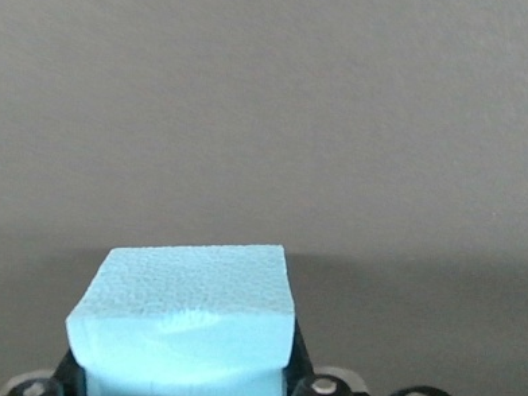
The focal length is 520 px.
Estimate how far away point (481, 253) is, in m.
0.212
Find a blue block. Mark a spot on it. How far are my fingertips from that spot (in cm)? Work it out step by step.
Where the fingertips would meet: pixel (193, 366), depth ≈ 16.4 cm
Blue block: pixel (182, 330), depth ≈ 12.6 cm
Ahead = object depth - fingertip depth = 12.6 - 16.4 = -3.8 cm
Right of the fingertips ≈ 0.0 cm
Down from the fingertips ≈ -2.3 cm
Straight-line distance = √(ahead² + right² + down²) = √((-3.8)² + 0.0² + (-2.3)²) = 4.4 cm
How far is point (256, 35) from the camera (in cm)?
20.7
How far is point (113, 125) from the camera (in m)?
0.210
